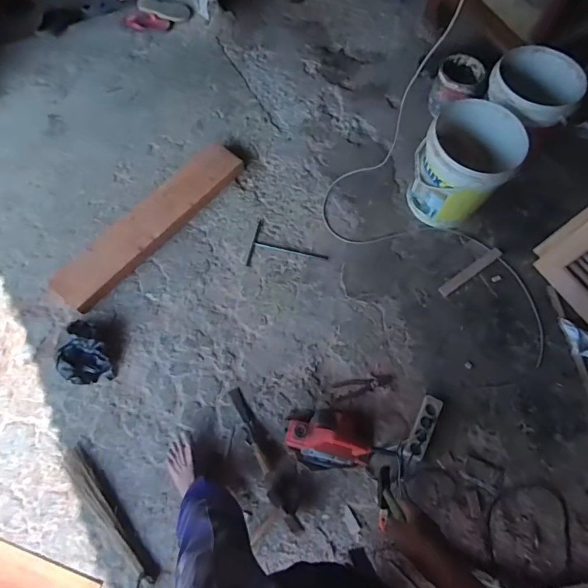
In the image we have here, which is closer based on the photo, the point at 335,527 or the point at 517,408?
the point at 335,527

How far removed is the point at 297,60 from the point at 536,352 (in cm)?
160.6

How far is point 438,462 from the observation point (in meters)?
1.302

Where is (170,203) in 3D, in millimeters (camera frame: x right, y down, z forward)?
(-460, -338, 1605)

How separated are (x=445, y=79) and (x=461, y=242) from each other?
0.701 m

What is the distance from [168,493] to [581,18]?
2.090m

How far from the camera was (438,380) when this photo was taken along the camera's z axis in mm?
1444

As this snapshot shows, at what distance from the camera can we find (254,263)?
1577mm

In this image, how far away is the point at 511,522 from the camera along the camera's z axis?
1.259 metres

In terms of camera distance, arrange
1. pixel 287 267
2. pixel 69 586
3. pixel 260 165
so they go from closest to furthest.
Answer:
pixel 69 586 < pixel 287 267 < pixel 260 165

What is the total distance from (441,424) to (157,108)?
1.673 m

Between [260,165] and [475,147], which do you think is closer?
[475,147]

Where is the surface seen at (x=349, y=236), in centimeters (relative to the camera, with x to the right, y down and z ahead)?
(20.9, -21.7, 162.9)

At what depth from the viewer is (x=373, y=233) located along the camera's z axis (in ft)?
5.333

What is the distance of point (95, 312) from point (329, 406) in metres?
0.845

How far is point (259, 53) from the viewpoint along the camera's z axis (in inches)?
79.00

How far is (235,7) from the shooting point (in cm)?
209.5

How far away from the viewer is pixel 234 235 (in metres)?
1.635

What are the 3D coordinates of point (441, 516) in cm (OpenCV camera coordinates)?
(43.9, 66.1, 127.9)

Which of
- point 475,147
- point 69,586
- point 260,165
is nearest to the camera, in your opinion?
point 69,586

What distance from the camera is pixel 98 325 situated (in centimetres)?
145.0

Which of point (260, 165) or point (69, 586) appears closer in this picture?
point (69, 586)

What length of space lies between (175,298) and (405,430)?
2.953 feet
